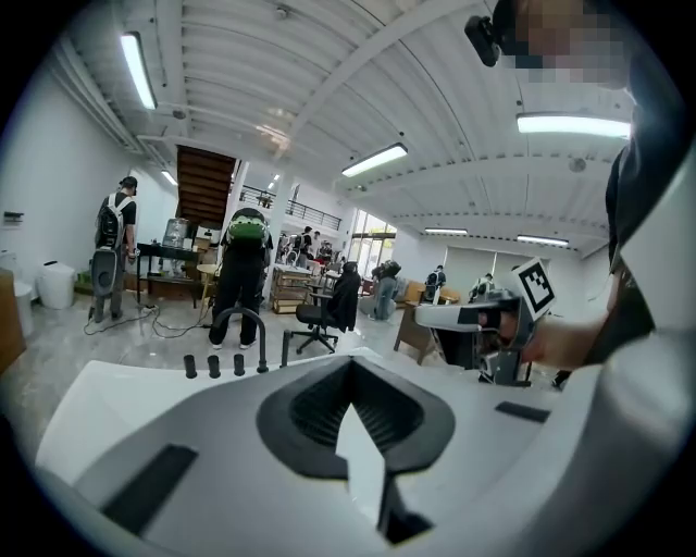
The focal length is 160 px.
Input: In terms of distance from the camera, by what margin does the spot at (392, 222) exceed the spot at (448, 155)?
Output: Approximately 2.79 meters.
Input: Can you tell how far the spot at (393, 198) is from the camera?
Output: Approximately 3.52 meters.
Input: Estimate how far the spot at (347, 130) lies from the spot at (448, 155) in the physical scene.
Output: Approximately 1.38 meters.
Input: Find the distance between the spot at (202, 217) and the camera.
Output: Approximately 3.09 meters.
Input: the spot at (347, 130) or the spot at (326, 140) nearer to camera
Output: The spot at (347, 130).
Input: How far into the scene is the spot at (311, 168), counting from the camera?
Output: Approximately 2.86 meters.
